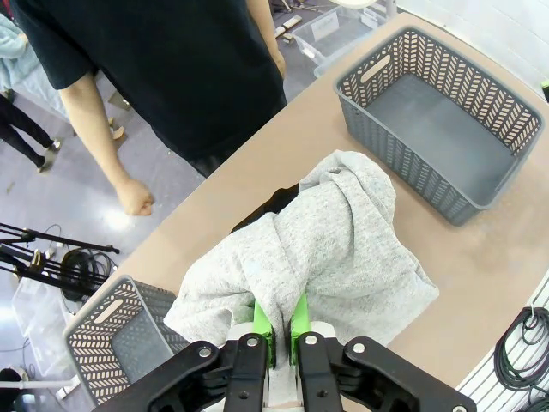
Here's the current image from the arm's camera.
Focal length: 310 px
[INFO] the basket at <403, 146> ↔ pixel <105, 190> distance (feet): 6.7
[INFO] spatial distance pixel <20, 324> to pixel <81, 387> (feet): 2.6
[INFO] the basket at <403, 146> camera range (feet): 1.3
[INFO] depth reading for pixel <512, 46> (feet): 3.8
